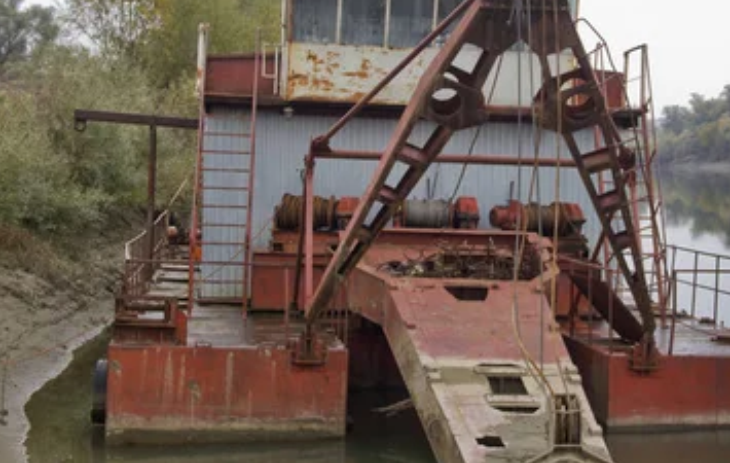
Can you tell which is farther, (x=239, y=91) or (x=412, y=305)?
(x=239, y=91)

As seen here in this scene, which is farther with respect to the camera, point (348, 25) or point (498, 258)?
point (348, 25)

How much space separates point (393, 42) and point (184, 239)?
37.8ft

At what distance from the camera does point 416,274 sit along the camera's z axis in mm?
13736

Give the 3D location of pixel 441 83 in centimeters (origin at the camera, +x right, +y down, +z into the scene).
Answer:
(65, -127, 1071)

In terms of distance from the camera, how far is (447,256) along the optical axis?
14062 millimetres

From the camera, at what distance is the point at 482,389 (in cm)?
1153

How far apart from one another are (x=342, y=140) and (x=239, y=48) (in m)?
26.3

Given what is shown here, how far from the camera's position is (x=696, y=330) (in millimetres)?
16016

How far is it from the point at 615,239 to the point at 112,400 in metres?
5.40

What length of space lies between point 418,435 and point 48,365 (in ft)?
19.9

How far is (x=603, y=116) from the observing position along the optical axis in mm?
10827

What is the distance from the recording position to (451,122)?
11.2 m

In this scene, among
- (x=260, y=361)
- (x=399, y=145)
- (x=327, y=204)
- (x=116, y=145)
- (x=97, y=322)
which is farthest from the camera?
(x=116, y=145)

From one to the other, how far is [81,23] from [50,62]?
8934 millimetres

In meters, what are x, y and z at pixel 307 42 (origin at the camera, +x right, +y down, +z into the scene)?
(-0.77, -2.56, 17.10)

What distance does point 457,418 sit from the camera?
431 inches

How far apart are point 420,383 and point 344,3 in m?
7.11

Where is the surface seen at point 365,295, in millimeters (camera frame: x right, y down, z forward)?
(1, 719, 14096)

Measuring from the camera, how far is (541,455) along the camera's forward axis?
30.1ft

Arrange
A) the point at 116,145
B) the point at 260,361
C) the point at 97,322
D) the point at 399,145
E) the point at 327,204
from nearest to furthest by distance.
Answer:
the point at 399,145 < the point at 260,361 < the point at 327,204 < the point at 97,322 < the point at 116,145

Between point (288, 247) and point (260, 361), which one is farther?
point (288, 247)

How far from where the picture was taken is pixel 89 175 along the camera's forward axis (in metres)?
27.8
